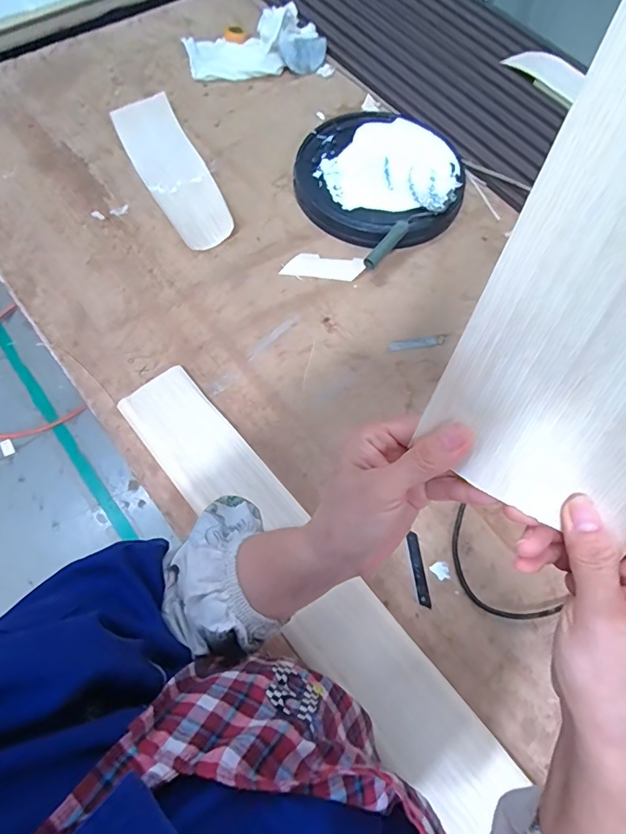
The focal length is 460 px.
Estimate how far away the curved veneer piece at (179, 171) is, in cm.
87.7
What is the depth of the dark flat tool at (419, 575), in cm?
62.7
